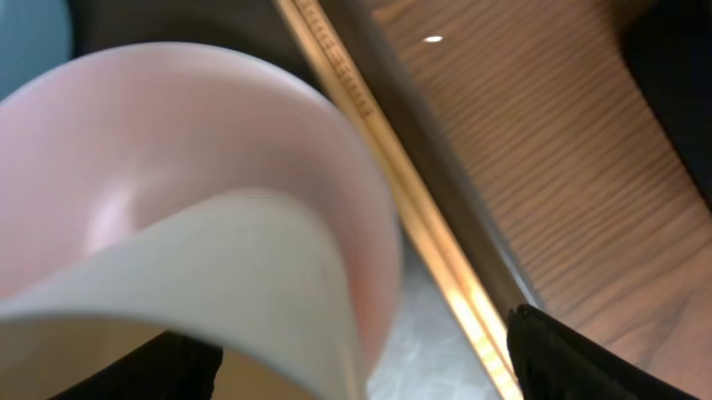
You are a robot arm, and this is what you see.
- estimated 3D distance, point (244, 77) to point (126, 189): 0.063 m
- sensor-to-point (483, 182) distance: 0.155 m
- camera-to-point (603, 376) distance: 0.060 m
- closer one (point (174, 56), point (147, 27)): point (174, 56)
